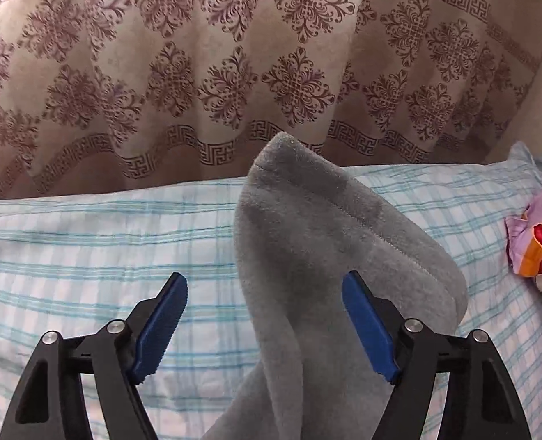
How far off is the patterned curtain at <227, 61> from whoever took this picture? Reply in plain English. It's roughly 30.1 centimeters from the lens.
Determine whether the spot at pixel <366, 133> or the spot at pixel <177, 358> is closer to the camera. Reply in plain English. That's the spot at pixel <177, 358>.
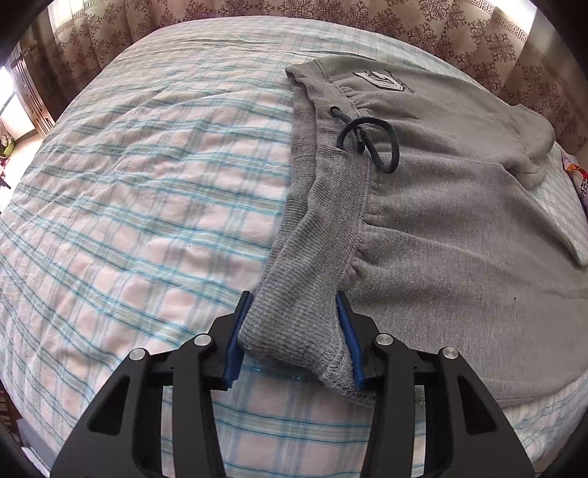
How far off is the spot at pixel <291, 119> from whoever took this picture? Reply in plain English. It's roughly 19.1 centimeters from the lens.
Determine whether the bed at <129, 184> or the spot at pixel <335, 236> is closer to the camera. Reply in plain English. That's the spot at pixel <335, 236>.
